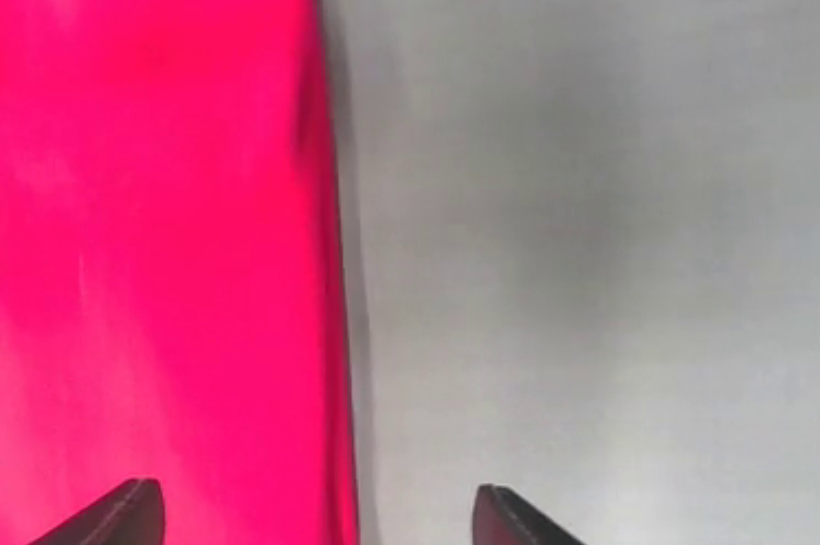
**Current distance from fingertips to the crimson cloth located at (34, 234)? Use millimeters.**
133

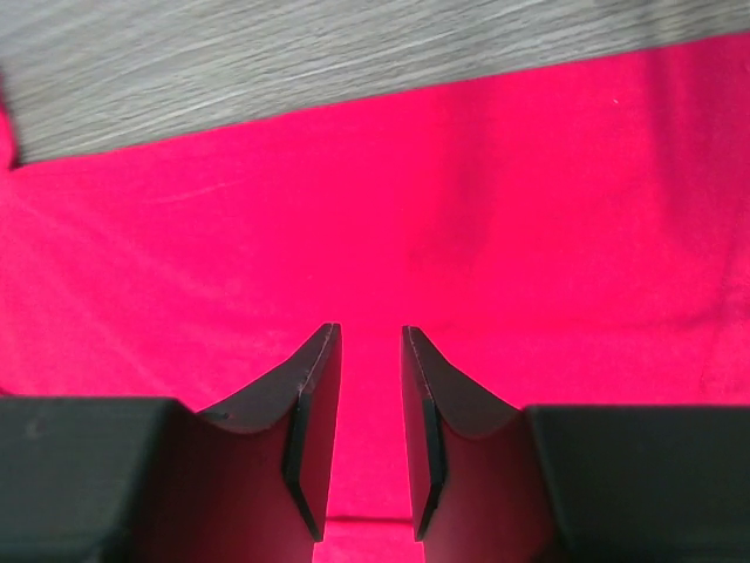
**Current distance from fingertips to the crimson cloth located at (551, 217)? Use millimeters.**
90

